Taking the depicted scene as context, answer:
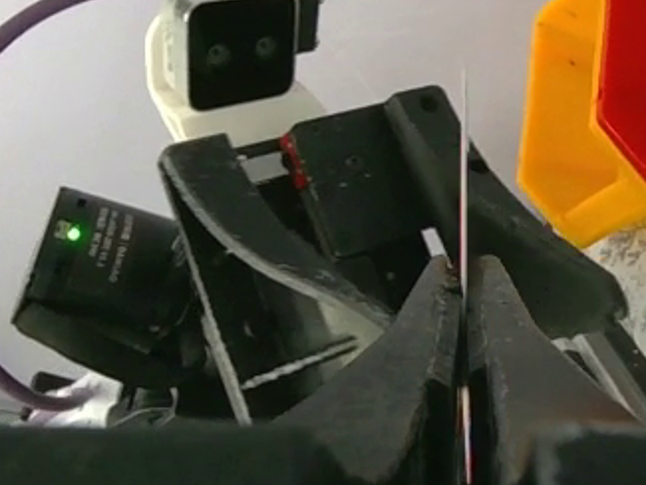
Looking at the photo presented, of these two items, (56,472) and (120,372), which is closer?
(56,472)

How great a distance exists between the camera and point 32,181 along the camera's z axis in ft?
2.52

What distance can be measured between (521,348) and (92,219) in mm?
268

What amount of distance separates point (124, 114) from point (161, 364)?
0.41 metres

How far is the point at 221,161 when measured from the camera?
0.28 meters

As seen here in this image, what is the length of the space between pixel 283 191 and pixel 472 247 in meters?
0.07

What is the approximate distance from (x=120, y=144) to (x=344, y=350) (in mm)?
553

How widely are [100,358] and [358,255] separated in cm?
13.0

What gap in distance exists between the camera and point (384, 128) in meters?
0.31

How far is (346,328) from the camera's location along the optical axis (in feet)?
0.79

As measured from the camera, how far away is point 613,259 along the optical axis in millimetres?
598

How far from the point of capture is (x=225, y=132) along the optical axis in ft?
1.01

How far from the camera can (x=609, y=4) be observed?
50.4cm

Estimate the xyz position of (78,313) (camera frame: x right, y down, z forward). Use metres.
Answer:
(-0.089, 0.026, 0.346)

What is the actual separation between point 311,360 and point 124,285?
0.380ft

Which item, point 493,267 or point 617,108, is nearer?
point 493,267

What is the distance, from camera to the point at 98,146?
757 millimetres

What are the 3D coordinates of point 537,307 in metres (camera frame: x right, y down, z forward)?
(0.066, 0.020, 0.259)

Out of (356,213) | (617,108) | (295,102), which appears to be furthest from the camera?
(617,108)

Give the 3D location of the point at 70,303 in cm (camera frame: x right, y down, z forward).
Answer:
(-9.2, 2.2, 34.3)

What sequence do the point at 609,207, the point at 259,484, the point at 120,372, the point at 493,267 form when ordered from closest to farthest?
the point at 259,484
the point at 493,267
the point at 120,372
the point at 609,207

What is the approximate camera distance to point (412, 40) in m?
0.73

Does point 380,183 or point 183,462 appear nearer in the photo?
point 183,462
